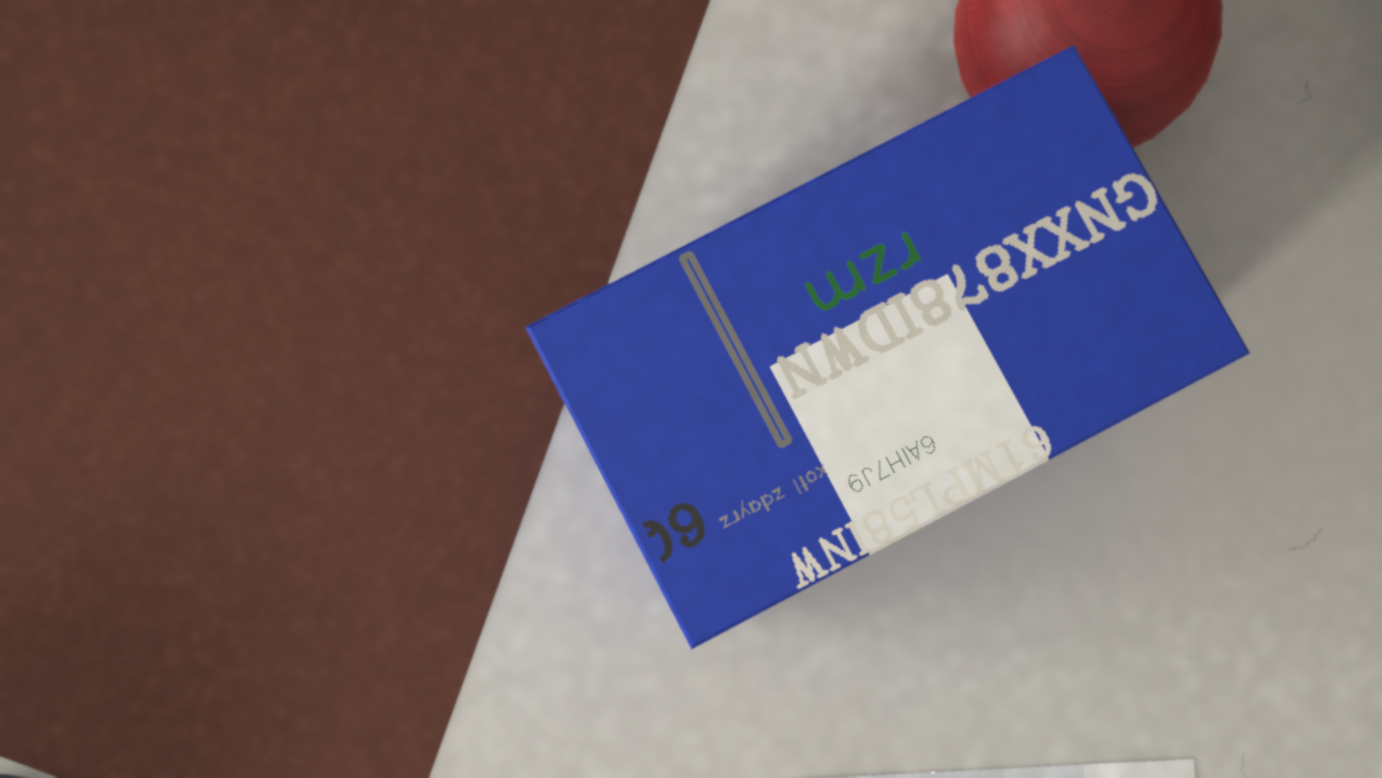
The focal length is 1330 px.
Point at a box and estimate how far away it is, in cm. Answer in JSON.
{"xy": [884, 345], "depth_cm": 25.9}
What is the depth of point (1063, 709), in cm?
33.7
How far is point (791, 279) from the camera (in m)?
0.260
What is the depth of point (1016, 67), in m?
0.307
